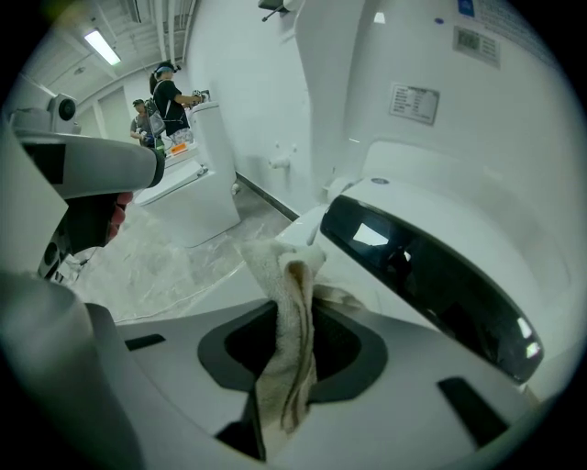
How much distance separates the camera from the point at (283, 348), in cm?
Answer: 8.5 centimetres
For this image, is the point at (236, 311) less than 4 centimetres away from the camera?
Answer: no
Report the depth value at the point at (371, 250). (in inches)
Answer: 3.9 inches
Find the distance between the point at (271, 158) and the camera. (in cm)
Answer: 74.6 centimetres
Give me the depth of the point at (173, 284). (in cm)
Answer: 59.6 centimetres
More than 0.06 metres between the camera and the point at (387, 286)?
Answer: yes
